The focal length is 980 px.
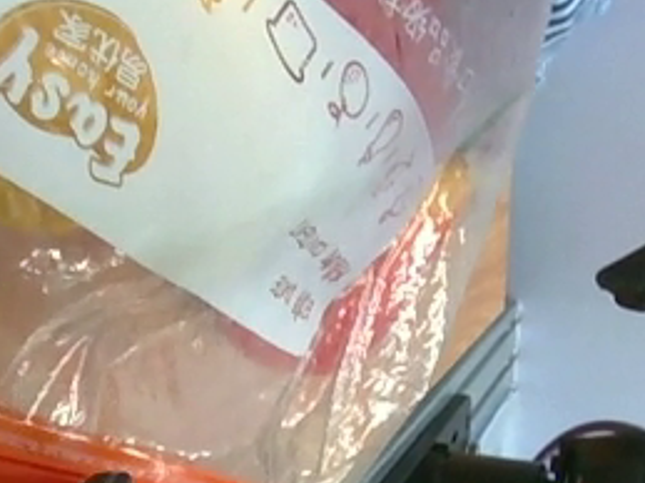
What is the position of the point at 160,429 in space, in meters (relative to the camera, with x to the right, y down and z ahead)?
(-0.027, 0.031, 0.158)

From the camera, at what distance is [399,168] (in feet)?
0.640

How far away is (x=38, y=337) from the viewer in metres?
0.121

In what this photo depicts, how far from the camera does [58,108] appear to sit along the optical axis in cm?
11.1

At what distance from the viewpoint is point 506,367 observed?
767mm

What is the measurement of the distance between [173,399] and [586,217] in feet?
2.133

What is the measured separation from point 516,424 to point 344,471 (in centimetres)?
57.0

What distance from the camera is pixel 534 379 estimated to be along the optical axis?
802 millimetres

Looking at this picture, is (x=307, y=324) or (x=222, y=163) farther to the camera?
(x=307, y=324)

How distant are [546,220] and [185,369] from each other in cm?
64.9

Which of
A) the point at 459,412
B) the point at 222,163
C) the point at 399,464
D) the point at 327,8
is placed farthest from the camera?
the point at 459,412

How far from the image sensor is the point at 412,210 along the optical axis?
225 millimetres

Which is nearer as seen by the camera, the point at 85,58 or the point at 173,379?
the point at 85,58

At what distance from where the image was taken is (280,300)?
0.192 meters

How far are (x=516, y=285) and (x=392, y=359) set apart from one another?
1.802ft

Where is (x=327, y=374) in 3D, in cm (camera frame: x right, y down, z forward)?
(0.1, 3.3, 23.6)

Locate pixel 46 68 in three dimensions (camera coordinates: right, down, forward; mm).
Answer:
(-31, -19, 110)

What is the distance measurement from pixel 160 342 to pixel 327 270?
0.060 metres

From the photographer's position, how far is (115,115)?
0.118 metres

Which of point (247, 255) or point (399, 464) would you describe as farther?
point (399, 464)

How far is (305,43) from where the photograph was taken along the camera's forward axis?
5.97 inches

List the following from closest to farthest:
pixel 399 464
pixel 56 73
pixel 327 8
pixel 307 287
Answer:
pixel 56 73 < pixel 327 8 < pixel 307 287 < pixel 399 464

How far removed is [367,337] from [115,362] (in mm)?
118
